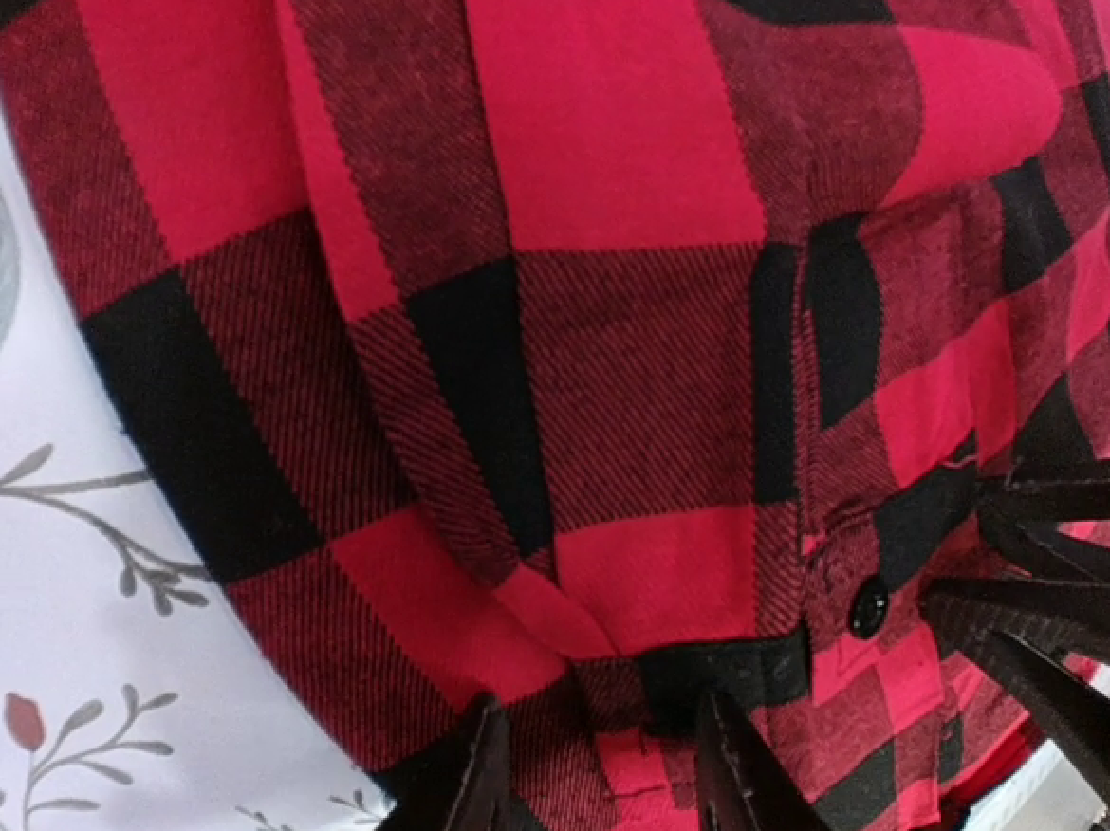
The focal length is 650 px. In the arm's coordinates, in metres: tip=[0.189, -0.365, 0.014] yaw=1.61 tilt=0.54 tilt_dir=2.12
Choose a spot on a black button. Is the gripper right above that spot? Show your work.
Black button: pixel (866, 608)
Spot straight below the gripper: (599, 714)
Gap right in the image ≈ 0.054 m
Gap up in the image ≈ 0.006 m
Image right, in the arm's axes = (cos(yaw), sin(yaw)) = (cos(1.61), sin(1.61)) = (-0.039, 0.999)
Image up, in the arm's axes = (-sin(yaw), cos(yaw)) = (-0.999, -0.039)
Move = gap right · image right + gap up · image up = 0.054 · (-0.039, 0.999) + 0.006 · (-0.999, -0.039) = (-0.008, 0.054) m
Goal = tip + move = (0.189, -0.365) + (-0.008, 0.054) = (0.181, -0.311) m
Length of the move = √((-0.008)² + 0.054²) = 0.055 m
Lined up (within 0.02 m)? 0.055 ≥ 0.02, so no
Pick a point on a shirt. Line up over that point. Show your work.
Shirt: pixel (608, 384)
Spot straight below the gripper: (599, 714)
Gap right in the image ≈ 0.001 m
Gap up in the image ≈ 0.054 m
Image right, in the arm's axes = (cos(yaw), sin(yaw)) = (cos(1.61), sin(1.61)) = (-0.039, 0.999)
Image up, in the arm's axes = (-sin(yaw), cos(yaw)) = (-0.999, -0.039)
Move = gap right · image right + gap up · image up = 0.001 · (-0.039, 0.999) + 0.054 · (-0.999, -0.039) = (-0.054, -0.001) m
Goal = tip + move = (0.189, -0.365) + (-0.054, -0.001) = (0.135, -0.366) m
Length of the move = √((-0.054)² + (-0.001)²) = 0.054 m
Lined up before moving (within 0.02 m)? 0.054 ≥ 0.02, so no
